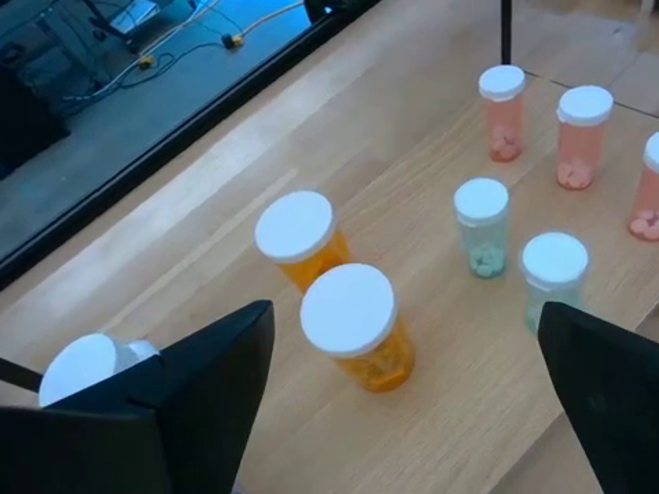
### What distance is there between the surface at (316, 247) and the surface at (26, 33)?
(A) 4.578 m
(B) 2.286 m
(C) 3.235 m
(C) 3.235 m

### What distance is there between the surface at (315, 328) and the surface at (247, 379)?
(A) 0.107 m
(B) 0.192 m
(A) 0.107 m

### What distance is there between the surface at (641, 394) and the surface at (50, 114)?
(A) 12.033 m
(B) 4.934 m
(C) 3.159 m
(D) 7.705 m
(C) 3.159 m

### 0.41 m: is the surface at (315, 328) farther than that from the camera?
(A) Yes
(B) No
(B) No

